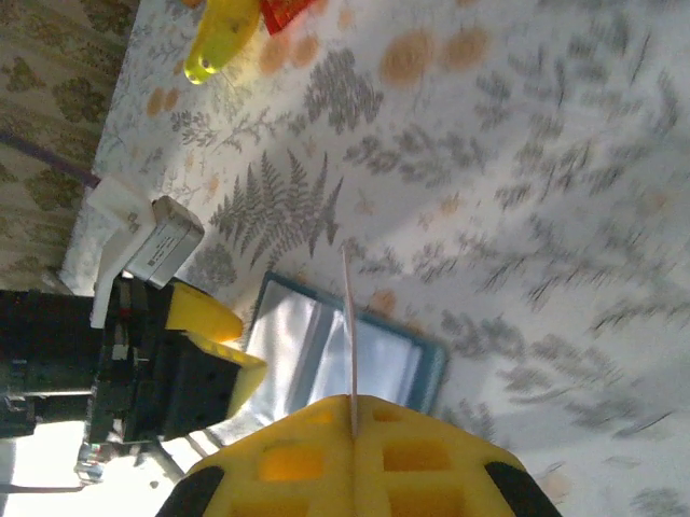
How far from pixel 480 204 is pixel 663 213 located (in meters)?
0.08

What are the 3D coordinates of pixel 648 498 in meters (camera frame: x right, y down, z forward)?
(0.120, 0.096, 0.166)

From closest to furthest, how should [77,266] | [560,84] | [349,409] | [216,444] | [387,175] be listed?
[349,409], [560,84], [387,175], [216,444], [77,266]

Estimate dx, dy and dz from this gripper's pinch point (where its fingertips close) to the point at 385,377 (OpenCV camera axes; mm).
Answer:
(20, 32, 145)

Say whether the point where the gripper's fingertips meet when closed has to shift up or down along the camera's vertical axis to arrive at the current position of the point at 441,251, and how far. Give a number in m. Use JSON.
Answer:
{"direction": "up", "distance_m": 0.039}

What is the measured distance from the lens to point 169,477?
36.2 cm

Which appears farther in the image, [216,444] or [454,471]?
[216,444]

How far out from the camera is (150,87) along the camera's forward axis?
52.2 centimetres

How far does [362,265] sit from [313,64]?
0.18 m

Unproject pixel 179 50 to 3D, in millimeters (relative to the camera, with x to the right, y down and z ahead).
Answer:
(-198, -244, 490)

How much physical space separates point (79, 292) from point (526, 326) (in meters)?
0.57

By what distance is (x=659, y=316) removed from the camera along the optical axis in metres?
0.17

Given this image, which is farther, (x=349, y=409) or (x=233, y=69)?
(x=233, y=69)

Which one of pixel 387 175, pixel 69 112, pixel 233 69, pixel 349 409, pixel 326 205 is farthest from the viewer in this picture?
pixel 69 112

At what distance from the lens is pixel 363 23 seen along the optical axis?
30.8 centimetres

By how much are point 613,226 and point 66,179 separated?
72.9 cm

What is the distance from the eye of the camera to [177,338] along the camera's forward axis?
24.1cm

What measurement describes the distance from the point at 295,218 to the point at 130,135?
347 millimetres

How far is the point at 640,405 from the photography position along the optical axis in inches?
6.78

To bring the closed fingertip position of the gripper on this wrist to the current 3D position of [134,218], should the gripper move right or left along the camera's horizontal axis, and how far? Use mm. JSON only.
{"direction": "left", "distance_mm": 120}

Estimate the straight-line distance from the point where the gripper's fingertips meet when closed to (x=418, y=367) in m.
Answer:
0.14

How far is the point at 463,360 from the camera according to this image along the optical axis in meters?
0.22

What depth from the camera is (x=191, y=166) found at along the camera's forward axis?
16.88 inches

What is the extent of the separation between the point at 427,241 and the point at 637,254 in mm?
103

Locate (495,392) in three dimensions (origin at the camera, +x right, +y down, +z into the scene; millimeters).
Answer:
(73, 67, 209)

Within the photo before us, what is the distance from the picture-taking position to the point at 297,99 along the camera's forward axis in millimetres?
341

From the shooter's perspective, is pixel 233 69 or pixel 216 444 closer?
pixel 216 444
